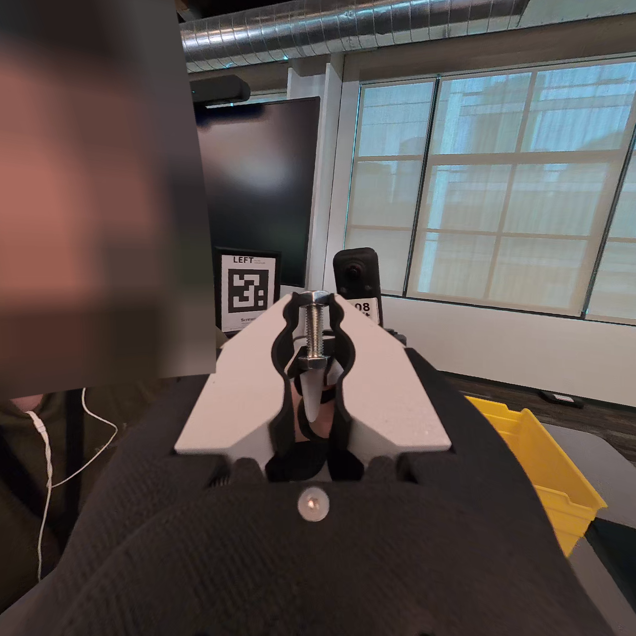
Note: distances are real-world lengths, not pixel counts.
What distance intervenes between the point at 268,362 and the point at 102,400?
345 millimetres

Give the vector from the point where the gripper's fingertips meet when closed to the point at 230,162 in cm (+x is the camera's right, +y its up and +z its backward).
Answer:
(-50.3, 87.9, -137.8)

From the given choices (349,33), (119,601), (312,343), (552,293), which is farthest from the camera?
(552,293)

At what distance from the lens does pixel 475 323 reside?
2.629 m

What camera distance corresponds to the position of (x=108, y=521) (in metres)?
0.051

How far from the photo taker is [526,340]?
2.521 metres

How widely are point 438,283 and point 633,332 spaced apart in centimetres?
159.5

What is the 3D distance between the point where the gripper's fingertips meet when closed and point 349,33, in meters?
2.771

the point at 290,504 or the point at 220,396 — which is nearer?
the point at 290,504

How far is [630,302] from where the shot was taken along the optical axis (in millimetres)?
2303

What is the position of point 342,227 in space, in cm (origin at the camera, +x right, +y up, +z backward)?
(26.3, 97.8, -288.0)

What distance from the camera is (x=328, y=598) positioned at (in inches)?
1.56

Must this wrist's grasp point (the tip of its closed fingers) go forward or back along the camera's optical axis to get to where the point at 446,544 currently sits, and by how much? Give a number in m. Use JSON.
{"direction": "back", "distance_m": 0.108}

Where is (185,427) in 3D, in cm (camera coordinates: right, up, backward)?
(-3.4, -2.8, -6.8)

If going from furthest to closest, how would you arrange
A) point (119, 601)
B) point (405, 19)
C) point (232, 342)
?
1. point (405, 19)
2. point (232, 342)
3. point (119, 601)

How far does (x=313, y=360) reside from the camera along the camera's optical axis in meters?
0.141

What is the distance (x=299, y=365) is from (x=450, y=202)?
9.870 ft

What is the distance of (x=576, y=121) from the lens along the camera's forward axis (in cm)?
222.2

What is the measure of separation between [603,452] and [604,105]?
309.2cm

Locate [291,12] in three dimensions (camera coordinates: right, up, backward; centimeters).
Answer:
(-19.4, 227.7, -199.1)

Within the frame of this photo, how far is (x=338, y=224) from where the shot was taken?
2887mm

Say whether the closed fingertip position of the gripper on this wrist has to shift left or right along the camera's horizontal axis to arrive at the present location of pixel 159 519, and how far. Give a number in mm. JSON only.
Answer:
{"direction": "left", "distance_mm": 27}

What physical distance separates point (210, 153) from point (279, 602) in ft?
6.295

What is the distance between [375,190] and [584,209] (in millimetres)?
1815

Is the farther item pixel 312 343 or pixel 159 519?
pixel 312 343

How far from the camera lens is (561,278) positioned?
2.425m

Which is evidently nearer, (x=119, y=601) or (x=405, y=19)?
(x=119, y=601)
